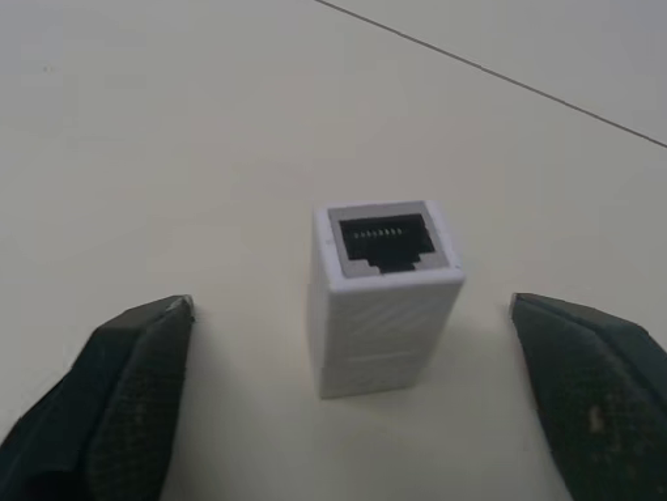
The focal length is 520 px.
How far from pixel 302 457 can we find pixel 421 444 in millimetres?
21

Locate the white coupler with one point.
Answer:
[382, 294]

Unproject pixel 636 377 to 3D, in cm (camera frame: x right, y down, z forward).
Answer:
(3.9, 1.6, 6.6)

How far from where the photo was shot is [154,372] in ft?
0.243

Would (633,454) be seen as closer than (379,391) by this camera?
Yes

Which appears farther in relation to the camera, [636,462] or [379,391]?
[379,391]

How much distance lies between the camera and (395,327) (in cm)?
8.1

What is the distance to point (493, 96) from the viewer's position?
15.4 centimetres

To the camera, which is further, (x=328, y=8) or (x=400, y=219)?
(x=328, y=8)

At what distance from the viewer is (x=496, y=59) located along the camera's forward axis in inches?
6.52

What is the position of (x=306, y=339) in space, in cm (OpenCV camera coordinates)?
(-0.5, 1.7, 9.8)

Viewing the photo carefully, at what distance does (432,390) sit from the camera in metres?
0.095

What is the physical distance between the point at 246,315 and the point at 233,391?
0.015m

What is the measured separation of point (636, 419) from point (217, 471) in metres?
0.062

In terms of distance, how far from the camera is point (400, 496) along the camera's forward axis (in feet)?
0.276

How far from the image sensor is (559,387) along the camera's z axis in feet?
0.271

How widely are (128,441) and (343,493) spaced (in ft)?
0.122

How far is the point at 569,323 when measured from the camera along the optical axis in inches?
3.22
